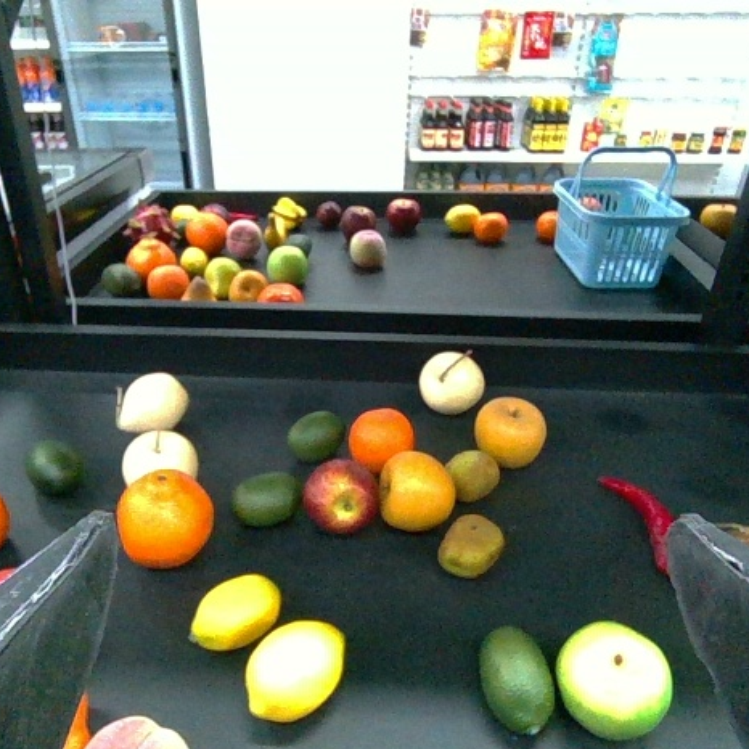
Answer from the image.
### Suppose each object is pasted where the other one was. Is the smaller lemon seen at (235, 609) now to the right or left of the green avocado? Return JSON.
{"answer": "right"}

### If the arm on the image's left takes whichever of the two is further left, which does it take, the red chilli or the green avocado? Return JSON.
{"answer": "the green avocado"}

### If the smaller lemon seen at (235, 609) were turned to face toward the red chilli, which way would it face in the image, left or right? Return JSON.
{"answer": "right"}

### If the red chilli were perfectly sharp in this shot, would any blur on the green apple seen at (613, 679) come from it being in front of the focus or behind the focus? Return JSON.
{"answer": "in front of the focus"}

### With the gripper at the image centre, which of its sides is less likely to bump the green apple seen at (613, 679), left or right? Return JSON.
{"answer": "left"}

### If motion from the green apple seen at (613, 679)'s position to the larger lemon seen at (293, 669)'s position continued one more equal step, would it end up to the left or right of the larger lemon seen at (293, 669)? Return JSON.
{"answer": "left"}

